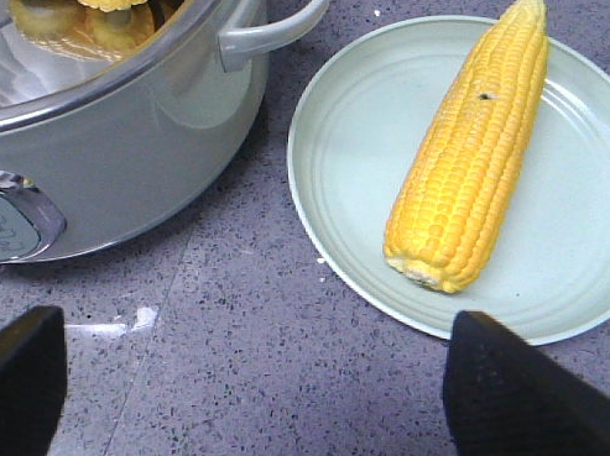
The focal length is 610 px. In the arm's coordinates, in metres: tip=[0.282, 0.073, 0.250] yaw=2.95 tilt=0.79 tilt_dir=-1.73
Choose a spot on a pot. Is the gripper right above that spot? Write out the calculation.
Pot: pixel (24, 142)
Going straight down, the gripper lands at: (270, 426)
Offset right in the image ≈ -0.088 m
Offset up in the image ≈ 0.088 m
Image right, in the arm's axes = (cos(yaw), sin(yaw)) = (cos(2.95), sin(2.95)) = (-0.982, 0.190)
Image up, in the arm's axes = (-sin(yaw), cos(yaw)) = (-0.190, -0.982)
Move = offset right × image right + offset up × image up = -0.088 × (-0.982, 0.190) + 0.088 × (-0.190, -0.982) = (0.070, -0.103) m
Goal = tip + move = (0.282, 0.073) + (0.070, -0.103) = (0.352, -0.030) m
Distance to move = √(0.070² + (-0.103)²) = 0.125 m
Lined up (within 0.02 m)? 0.125 ≥ 0.02, so no
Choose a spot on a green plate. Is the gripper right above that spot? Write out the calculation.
Green plate: pixel (574, 256)
Going straight down, the gripper lands at: (270, 426)
Offset right in the image ≈ 0.156 m
Offset up in the image ≈ 0.083 m
Image right, in the arm's axes = (cos(yaw), sin(yaw)) = (cos(2.95), sin(2.95)) = (-0.982, 0.190)
Image up, in the arm's axes = (-sin(yaw), cos(yaw)) = (-0.190, -0.982)
Move = offset right × image right + offset up × image up = 0.156 × (-0.982, 0.190) + 0.083 × (-0.190, -0.982) = (-0.169, -0.052) m
Goal = tip + move = (0.282, 0.073) + (-0.169, -0.052) = (0.113, 0.021) m
Distance to move = √((-0.169)² + (-0.052)²) = 0.177 m
Lined up (within 0.02 m)? 0.177 ≥ 0.02, so no
